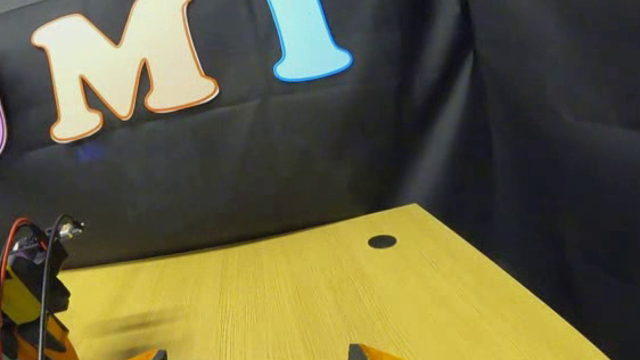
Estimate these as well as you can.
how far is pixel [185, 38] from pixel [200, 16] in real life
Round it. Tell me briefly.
0.06 m
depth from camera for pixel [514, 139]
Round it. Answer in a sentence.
I'd say 0.78 m.
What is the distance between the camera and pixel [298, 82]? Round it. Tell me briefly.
Around 0.72 m.
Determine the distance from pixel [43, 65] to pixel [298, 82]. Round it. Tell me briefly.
~0.57 m
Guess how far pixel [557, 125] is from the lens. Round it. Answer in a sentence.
It's 0.66 m away.
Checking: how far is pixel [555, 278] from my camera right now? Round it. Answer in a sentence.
The depth is 0.72 m.
